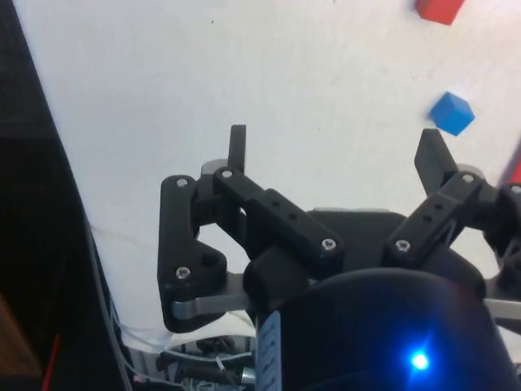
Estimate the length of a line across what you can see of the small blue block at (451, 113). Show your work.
True size ≈ 3.9 cm
Edges: (438, 102), (466, 126)
Size in the image = √((466 - 438)² + (126 - 102)²) = 37 px
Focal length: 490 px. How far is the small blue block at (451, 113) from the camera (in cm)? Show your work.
Depth = focal length · true size / size in the image = 490 · 3.9 / 37 = 51.6 cm
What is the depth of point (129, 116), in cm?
55.1
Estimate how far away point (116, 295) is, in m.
0.807
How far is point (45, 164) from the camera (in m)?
1.550
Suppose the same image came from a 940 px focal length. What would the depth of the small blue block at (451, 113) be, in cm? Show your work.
Depth = focal length · true size / size in the image = 940 · 3.9 / 37 = 99.1 cm
